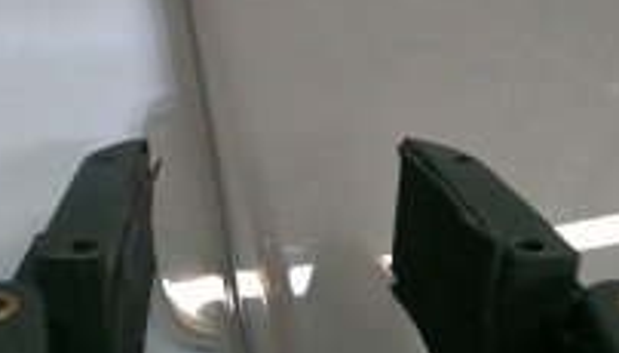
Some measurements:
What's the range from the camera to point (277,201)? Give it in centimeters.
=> Depth: 12.7 cm.
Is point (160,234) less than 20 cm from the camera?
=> yes
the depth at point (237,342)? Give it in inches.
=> Its depth is about 4.4 in.
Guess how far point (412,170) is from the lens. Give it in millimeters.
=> 95 mm, roughly.
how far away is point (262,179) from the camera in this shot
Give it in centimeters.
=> Estimated at 12.7 cm.
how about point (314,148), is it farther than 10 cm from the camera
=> yes
